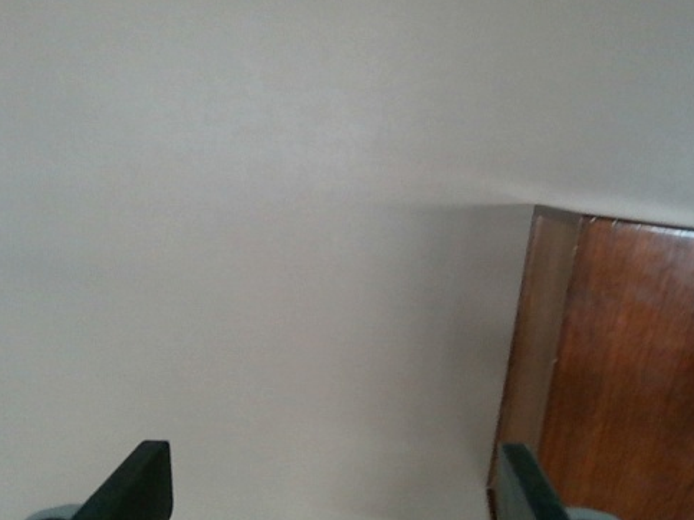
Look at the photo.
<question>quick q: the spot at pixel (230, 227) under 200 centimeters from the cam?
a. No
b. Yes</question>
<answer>b</answer>
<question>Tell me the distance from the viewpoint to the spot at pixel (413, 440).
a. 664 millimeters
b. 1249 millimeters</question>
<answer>a</answer>
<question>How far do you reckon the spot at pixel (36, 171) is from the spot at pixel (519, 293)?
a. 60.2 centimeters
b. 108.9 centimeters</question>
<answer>a</answer>
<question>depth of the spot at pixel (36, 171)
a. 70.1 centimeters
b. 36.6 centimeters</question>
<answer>a</answer>
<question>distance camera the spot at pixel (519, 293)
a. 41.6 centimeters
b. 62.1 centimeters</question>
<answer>b</answer>
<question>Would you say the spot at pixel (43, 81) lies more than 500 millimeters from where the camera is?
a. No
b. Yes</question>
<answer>b</answer>
